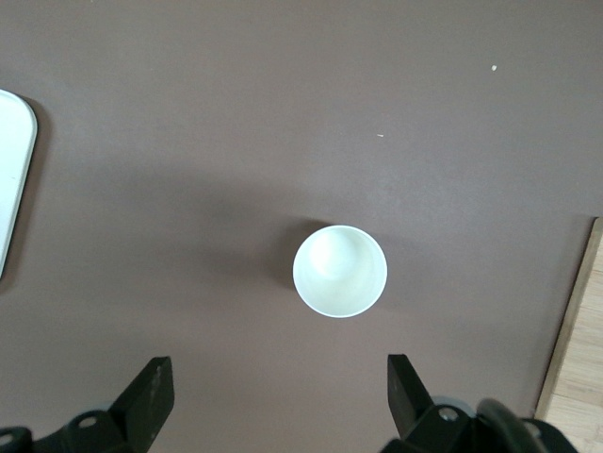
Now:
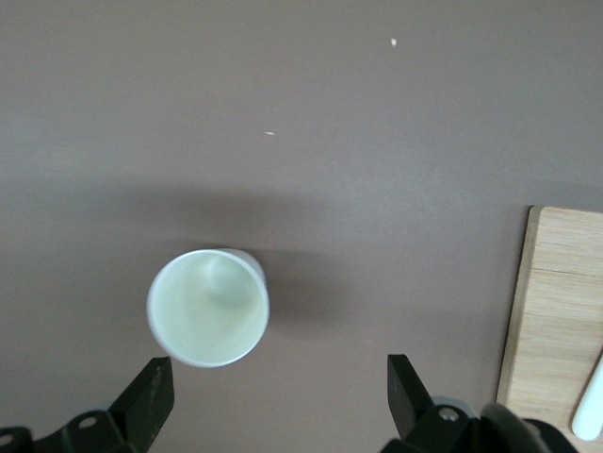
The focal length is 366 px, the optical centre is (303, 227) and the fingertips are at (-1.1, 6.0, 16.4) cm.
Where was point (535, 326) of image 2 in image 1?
[589, 318]
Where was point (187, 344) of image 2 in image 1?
[312, 299]
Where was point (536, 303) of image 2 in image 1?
[593, 299]
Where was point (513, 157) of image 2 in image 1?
[585, 174]
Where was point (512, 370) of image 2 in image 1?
[564, 353]
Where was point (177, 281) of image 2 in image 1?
[305, 251]
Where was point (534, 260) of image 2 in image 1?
[595, 263]
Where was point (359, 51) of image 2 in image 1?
[463, 73]
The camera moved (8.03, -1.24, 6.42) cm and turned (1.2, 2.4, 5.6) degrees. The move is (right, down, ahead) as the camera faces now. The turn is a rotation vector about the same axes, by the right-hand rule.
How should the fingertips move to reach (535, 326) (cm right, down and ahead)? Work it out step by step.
In image 1: (589, 318)
Lens distortion: small
Without the rotation = (589, 318) rotated by (-1.2, -2.4, -5.6) degrees = (574, 296)
Disparity in x = 574 - 535 = 39 px
Pixels from centre = 574 - 303 = 271 px
Depth = (focal length × move right - pixels from centre × move ahead) / disparity = (366 × 8.03 - 271 × 6.42) / 39 = (2938.98 - 1739.82) / 39 = 1199.16 / 39 = 30.7 cm
Right of the camera ≈ 19.7 cm
Down from the camera ≈ 8.4 cm
From the fingertips = (right, down, depth) - fingertips = (19.7, 8.4, 30.7) - (-1.1, 6.0, 16.4) = (20.8, 2.4, 14.3) cm
Is that point where the fingertips would close? no
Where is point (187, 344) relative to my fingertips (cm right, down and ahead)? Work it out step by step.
In image 1: (312, 299)
Lens distortion: small
Without the rotation = (312, 299) rotated by (-1.2, -2.4, -5.6) degrees = (304, 306)
Disparity in x = 304 - 187 = 117 px
Pixels from centre = 304 - 303 = 1 px
Depth = (focal length × move right - pixels from centre × move ahead) / disparity = (366 × 8.03 - 1 × 6.42) / 117 = (2938.98 - 6.42) / 117 = 2932.56 / 117 = 25.1 cm
Right of the camera = (x - centre x) × depth / focal length = (187 - 303) × 25.1 / 366 = -8.0 cm
Down from the camera = (y - centre y) × depth / focal length = (344 - 227) × 25.1 / 366 = 8.0 cm
From the fingertips = (right, down, depth) - fingertips = (-8.0, 8.0, 25.1) - (-1.1, 6.0, 16.4) = (-6.9, 2.0, 8.7) cm
Is that point where the fingertips would close? no
